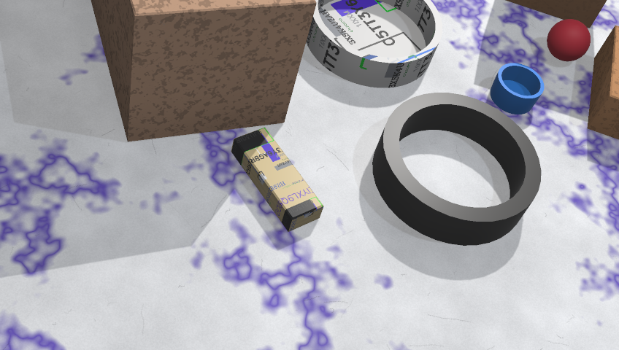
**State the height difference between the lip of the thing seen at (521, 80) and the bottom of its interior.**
Roughly 0.013 m

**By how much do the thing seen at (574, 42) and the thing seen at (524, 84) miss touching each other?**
Roughly 0.035 m

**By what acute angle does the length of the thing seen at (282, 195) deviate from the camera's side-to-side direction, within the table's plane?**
Roughly 56 degrees

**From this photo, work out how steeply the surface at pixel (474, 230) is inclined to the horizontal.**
Roughly 90 degrees

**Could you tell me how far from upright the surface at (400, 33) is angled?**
Roughly 90 degrees

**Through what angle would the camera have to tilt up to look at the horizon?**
Roughly 51 degrees

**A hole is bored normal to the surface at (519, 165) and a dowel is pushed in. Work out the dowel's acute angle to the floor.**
Roughly 0 degrees

